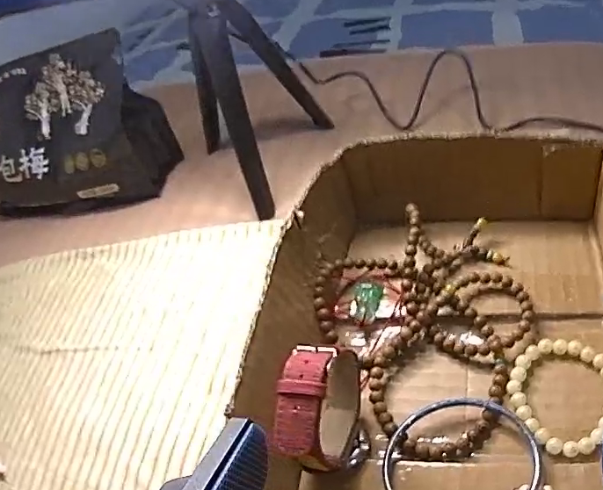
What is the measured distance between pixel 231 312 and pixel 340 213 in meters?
0.092

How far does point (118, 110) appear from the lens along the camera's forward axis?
0.423 metres

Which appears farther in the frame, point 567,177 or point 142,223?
point 142,223

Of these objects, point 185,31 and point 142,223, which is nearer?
point 142,223

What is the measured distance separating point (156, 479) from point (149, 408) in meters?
0.048

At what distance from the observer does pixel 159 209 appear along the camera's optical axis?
0.455 meters

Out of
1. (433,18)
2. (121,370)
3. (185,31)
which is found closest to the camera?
(121,370)

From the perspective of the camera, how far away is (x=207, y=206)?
43.6 centimetres

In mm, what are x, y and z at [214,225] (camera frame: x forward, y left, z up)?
(416, 67, 15)

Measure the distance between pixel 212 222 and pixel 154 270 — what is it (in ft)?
0.197

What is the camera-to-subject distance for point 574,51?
47.0cm

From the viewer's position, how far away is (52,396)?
336mm

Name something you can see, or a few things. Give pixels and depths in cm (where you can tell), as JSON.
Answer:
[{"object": "cream bead bracelet", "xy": [564, 394]}, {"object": "small black tripod", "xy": [231, 74], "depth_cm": 37.8}, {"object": "red-strap watch", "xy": [309, 409], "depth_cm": 21.0}, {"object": "black printed bag", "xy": [60, 128], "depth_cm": 45.4}, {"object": "silver bangle", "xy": [461, 466]}]

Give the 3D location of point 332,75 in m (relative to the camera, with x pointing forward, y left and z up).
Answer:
(0.537, -0.026, 0.173)

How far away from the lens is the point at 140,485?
271 millimetres

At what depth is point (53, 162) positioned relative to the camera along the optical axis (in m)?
0.466

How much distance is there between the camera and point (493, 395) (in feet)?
0.787

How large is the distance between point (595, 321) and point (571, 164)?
9.3 cm
